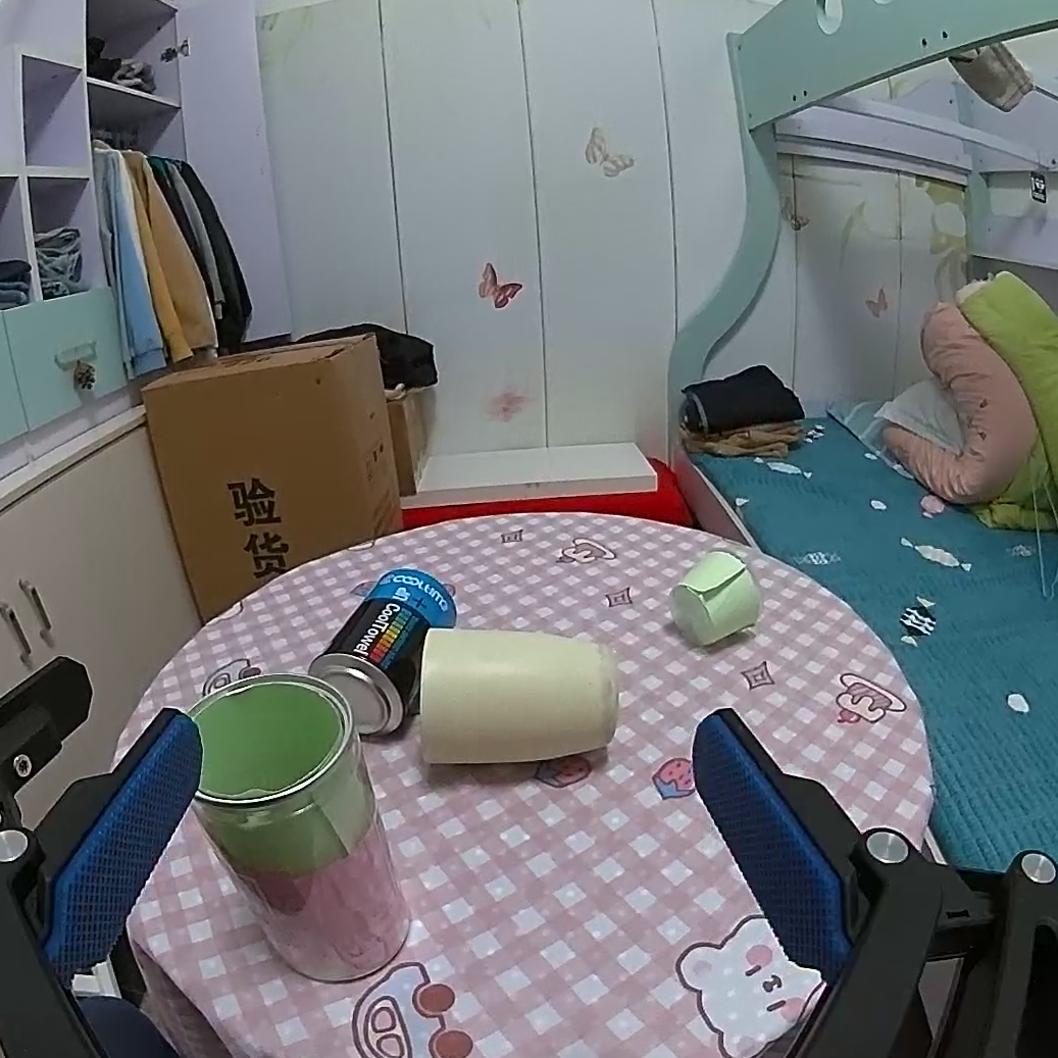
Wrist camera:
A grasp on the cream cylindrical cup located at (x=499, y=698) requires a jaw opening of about 7.2 centimeters.
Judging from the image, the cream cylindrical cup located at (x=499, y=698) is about 10.5 centimeters long.
